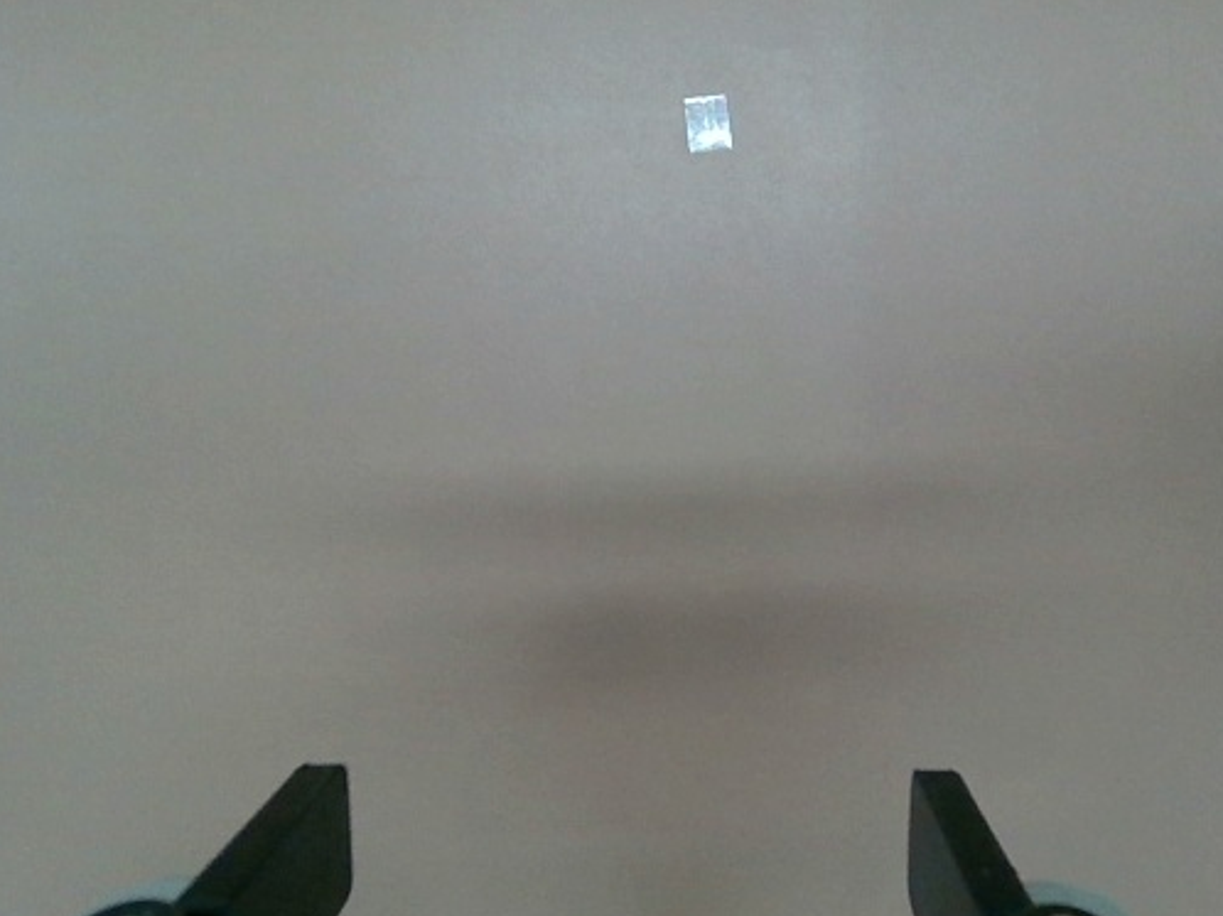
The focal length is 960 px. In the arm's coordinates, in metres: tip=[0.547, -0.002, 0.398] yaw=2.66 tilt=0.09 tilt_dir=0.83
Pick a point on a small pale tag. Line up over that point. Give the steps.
Small pale tag: at (708, 124)
Where the gripper would land: (691, 417)
Offset right in the image ≈ 0.011 m
Offset up in the image ≈ 0.164 m
Image right, in the arm's axes = (cos(yaw), sin(yaw)) = (cos(2.66), sin(2.66)) = (-0.886, 0.463)
Image up, in the arm's axes = (-sin(yaw), cos(yaw)) = (-0.463, -0.886)
Move = offset right × image right + offset up × image up = 0.011 × (-0.886, 0.463) + 0.164 × (-0.463, -0.886) = (-0.086, -0.140) m
Target = tip + move = (0.547, -0.002) + (-0.086, -0.140) = (0.461, -0.142) m
Distance to move = √((-0.086)² + (-0.140)²) = 0.164 m
Lined up to begin with (within 0.02 m)? 0.164 ≥ 0.02, so no
